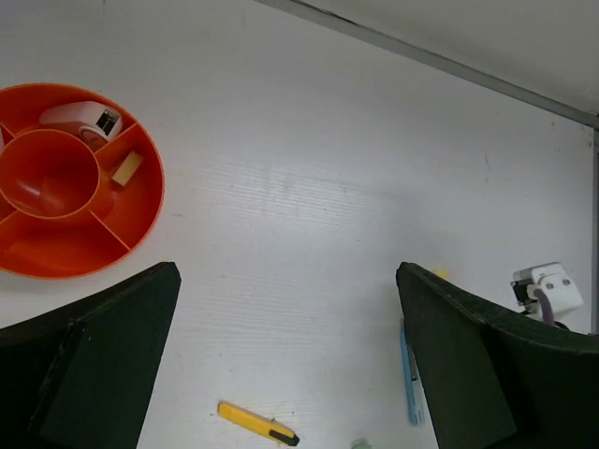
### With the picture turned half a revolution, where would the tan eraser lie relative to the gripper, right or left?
Right.

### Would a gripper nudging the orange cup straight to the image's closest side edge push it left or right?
Left.

